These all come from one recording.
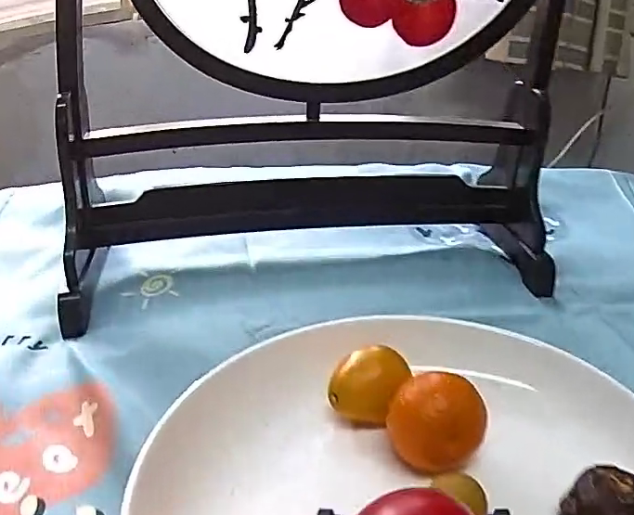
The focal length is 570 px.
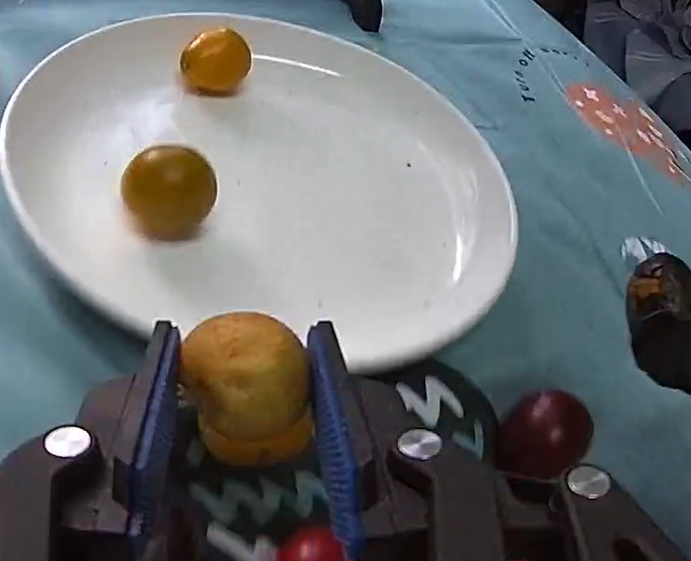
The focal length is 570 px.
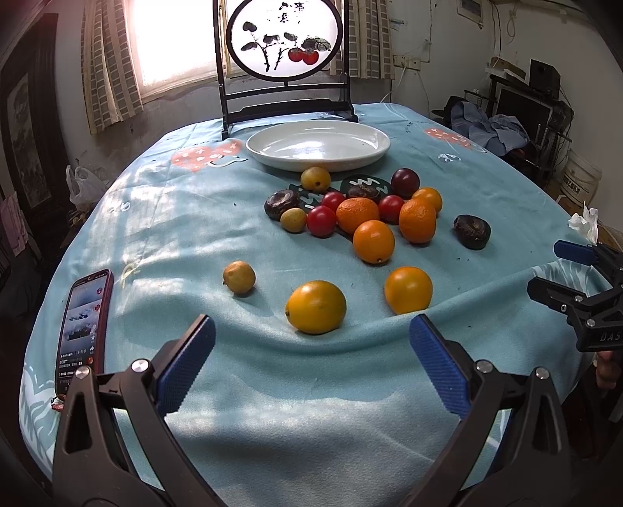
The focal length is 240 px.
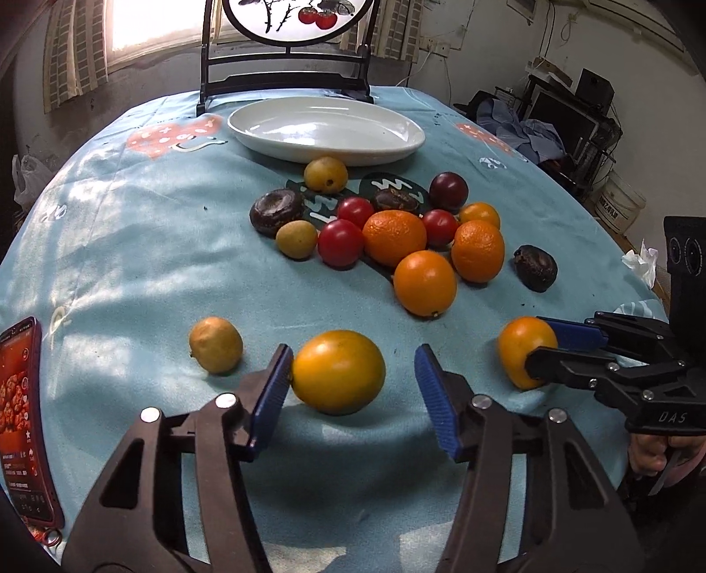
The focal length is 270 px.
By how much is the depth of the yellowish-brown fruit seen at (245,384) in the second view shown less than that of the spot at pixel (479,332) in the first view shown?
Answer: 20.0 cm
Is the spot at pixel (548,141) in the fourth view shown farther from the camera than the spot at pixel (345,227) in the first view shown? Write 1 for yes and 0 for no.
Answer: 1
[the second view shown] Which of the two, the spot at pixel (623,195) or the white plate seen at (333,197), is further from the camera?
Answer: the spot at pixel (623,195)
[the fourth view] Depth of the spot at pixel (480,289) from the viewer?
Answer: 18.8 cm
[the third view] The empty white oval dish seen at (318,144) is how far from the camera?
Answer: 43.9 cm
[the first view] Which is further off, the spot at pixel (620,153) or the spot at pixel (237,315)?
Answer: the spot at pixel (620,153)
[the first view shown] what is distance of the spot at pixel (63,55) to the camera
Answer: 34.3 cm
